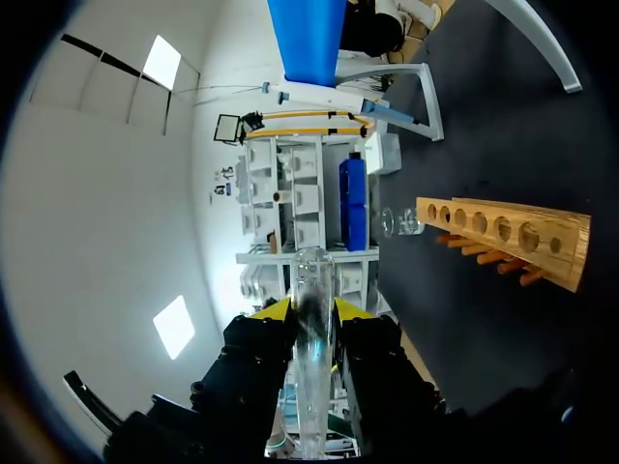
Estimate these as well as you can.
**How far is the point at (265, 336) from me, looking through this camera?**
3.4 in.

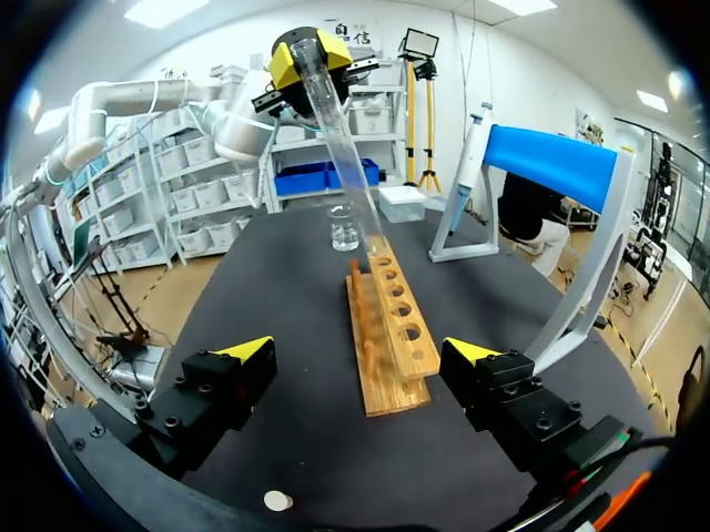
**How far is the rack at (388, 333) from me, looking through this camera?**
8.1 in.

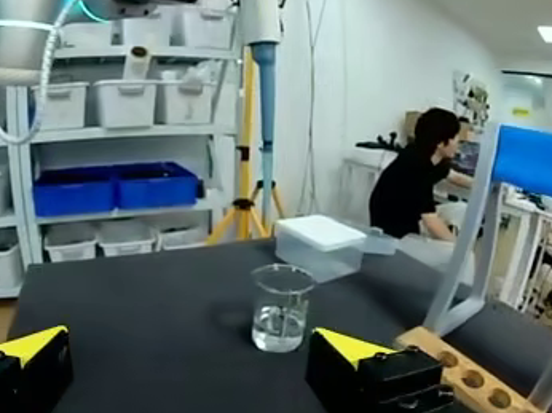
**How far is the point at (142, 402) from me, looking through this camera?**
9.7 in.

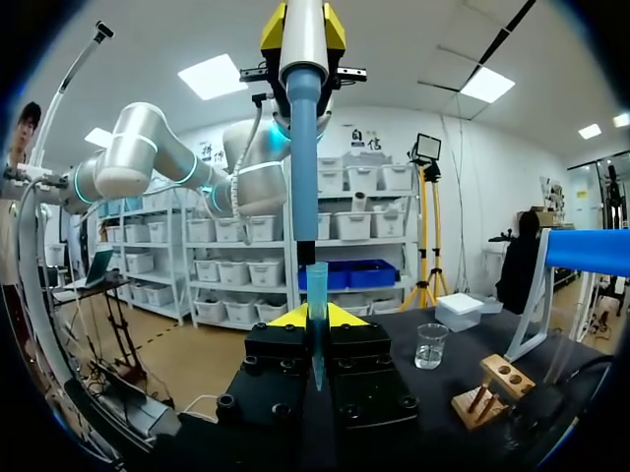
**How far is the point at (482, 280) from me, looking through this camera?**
84.9 in.

